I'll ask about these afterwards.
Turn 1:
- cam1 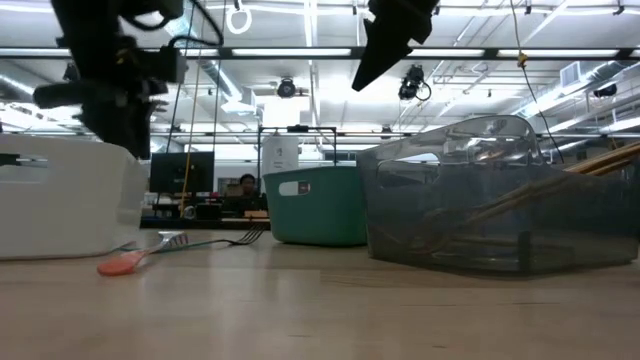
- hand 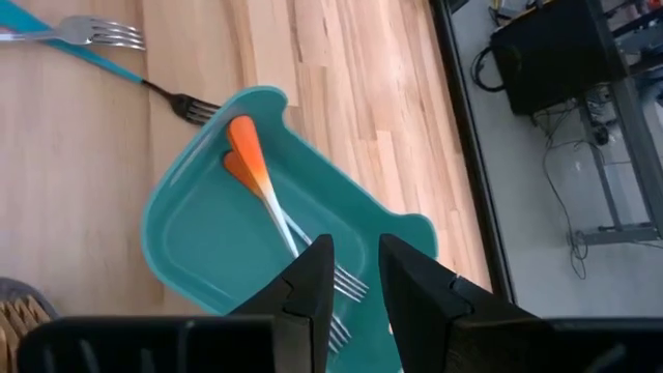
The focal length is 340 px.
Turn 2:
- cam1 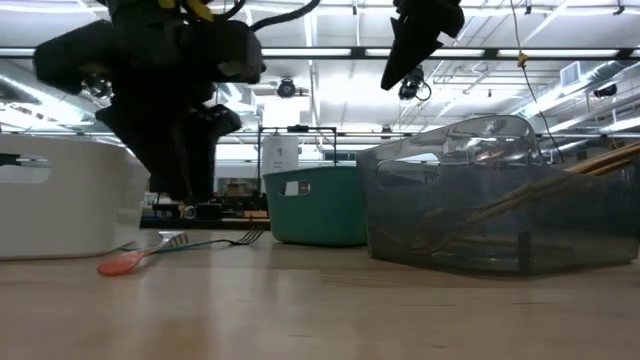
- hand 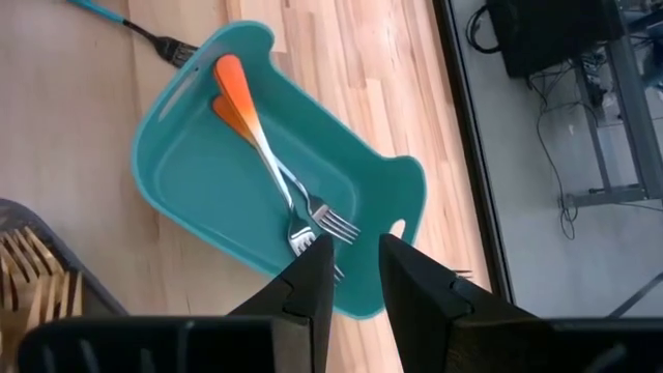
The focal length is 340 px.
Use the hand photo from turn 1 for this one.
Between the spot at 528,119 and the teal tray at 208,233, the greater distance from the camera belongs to the spot at 528,119.
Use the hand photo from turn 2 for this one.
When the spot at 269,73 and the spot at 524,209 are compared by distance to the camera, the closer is the spot at 269,73.
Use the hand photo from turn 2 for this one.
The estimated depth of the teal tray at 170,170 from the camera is 25 centimeters.
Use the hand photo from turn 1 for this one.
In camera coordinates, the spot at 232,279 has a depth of 26 centimeters.
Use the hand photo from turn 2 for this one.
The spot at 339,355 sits 31 centimeters from the camera.
